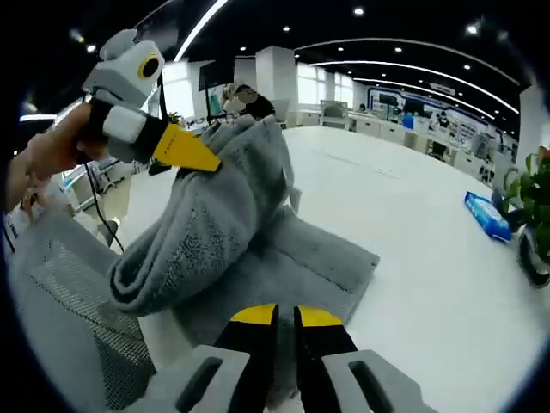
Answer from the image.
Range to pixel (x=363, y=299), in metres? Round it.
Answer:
Around 0.15 metres
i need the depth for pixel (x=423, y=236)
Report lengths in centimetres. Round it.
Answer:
Around 22 centimetres
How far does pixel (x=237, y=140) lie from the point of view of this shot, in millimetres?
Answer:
Around 124 millimetres
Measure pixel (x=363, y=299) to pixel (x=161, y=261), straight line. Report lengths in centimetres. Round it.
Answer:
Around 18 centimetres
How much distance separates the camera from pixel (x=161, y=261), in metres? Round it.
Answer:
Around 0.09 metres
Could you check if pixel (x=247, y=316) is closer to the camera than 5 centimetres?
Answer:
Nope
